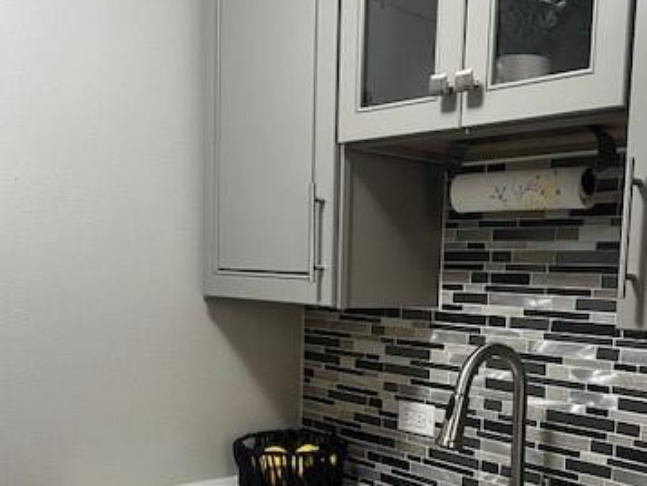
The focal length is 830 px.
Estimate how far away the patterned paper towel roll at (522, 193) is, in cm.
158.5
